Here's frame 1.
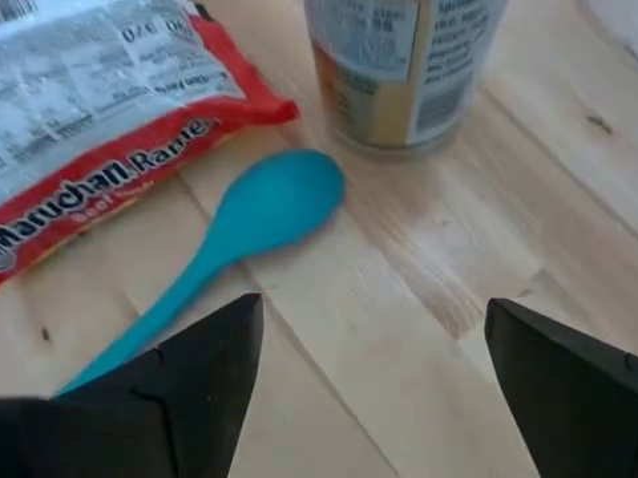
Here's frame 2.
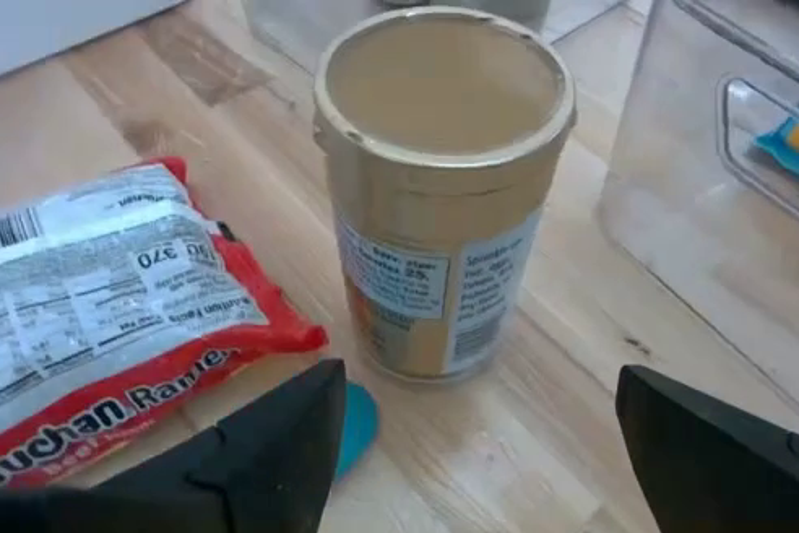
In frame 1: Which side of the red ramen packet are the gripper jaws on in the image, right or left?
right
